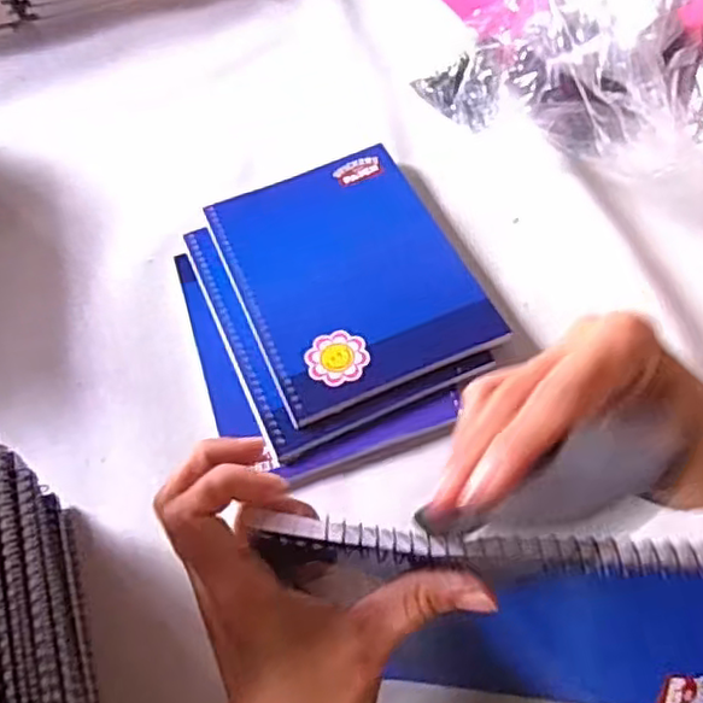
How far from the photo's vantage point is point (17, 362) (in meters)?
0.528

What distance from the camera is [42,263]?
56.7cm

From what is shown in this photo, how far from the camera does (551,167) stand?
22.08 inches

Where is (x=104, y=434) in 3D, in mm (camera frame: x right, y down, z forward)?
(-153, 50, 487)

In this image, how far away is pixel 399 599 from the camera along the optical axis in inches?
11.22

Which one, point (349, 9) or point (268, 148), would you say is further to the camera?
point (349, 9)

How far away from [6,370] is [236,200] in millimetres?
195

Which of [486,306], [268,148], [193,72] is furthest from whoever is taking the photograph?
[193,72]

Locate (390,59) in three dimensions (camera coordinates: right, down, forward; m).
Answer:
(0.034, -0.258, 0.660)

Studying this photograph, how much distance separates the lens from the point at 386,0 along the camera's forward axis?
69.1cm

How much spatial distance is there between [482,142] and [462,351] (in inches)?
7.67

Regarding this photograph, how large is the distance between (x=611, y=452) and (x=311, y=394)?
0.268m

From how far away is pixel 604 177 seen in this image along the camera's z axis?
0.544 m

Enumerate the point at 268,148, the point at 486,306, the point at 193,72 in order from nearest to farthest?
the point at 486,306
the point at 268,148
the point at 193,72

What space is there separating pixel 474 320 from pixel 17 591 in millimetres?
291

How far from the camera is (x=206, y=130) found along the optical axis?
2.091 ft

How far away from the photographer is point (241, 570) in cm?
28.2

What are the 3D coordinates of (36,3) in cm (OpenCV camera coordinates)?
(-30.0, -33.5, 72.3)

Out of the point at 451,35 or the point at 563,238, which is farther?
the point at 451,35

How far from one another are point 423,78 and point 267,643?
1.541 ft

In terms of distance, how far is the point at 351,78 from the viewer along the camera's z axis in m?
0.657

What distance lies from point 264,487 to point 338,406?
0.583 ft
